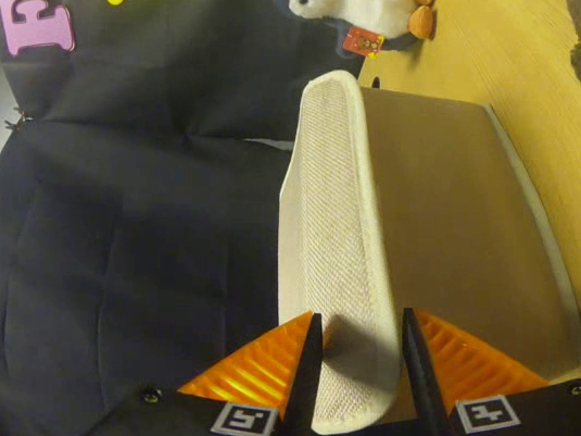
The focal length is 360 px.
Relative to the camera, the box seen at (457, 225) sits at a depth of 190 mm.
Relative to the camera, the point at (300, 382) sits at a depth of 103 mm.
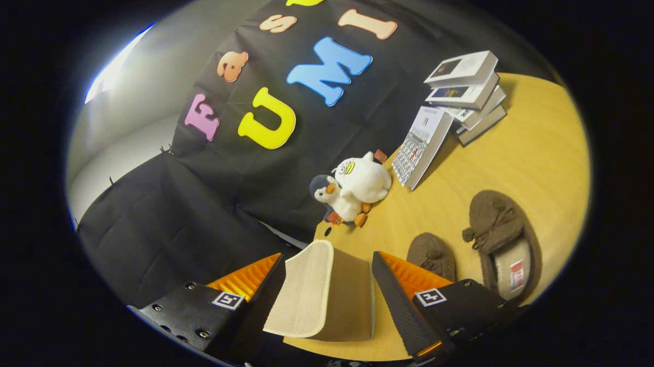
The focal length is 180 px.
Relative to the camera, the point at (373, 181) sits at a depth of 553 mm.
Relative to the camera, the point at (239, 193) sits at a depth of 1071 mm.
